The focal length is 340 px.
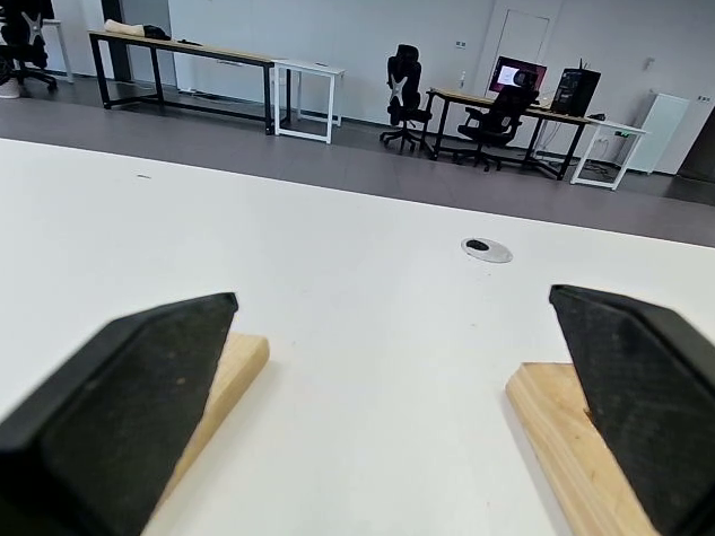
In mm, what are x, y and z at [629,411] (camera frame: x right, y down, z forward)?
(53, 28, 62)

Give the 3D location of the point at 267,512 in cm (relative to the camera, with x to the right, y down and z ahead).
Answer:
(-3.8, 10.3, 14.1)

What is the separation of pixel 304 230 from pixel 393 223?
0.385 feet

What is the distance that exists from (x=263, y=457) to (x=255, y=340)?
0.200 ft

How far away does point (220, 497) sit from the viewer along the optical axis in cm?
14.4

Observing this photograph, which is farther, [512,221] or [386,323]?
[512,221]

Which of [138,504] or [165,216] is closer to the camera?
[138,504]

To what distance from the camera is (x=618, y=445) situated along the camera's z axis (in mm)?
65

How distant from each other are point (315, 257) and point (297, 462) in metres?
0.205

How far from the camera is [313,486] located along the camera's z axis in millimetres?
153

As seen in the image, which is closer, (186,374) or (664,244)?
(186,374)

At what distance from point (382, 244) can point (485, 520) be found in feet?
0.907

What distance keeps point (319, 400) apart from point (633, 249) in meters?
0.523

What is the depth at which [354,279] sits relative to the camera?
0.313 metres

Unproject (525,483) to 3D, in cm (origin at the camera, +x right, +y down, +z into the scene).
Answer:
(8.6, 11.1, 16.6)

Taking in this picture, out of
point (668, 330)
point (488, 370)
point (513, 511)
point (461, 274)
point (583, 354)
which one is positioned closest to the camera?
point (668, 330)

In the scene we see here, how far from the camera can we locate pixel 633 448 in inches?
2.40

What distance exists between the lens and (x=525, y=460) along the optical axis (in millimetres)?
177

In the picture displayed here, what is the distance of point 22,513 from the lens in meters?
0.042

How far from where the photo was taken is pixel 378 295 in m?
0.296

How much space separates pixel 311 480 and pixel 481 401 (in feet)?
0.374

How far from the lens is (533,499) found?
15.9cm

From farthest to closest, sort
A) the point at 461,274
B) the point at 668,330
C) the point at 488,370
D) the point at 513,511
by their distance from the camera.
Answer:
the point at 461,274, the point at 488,370, the point at 513,511, the point at 668,330
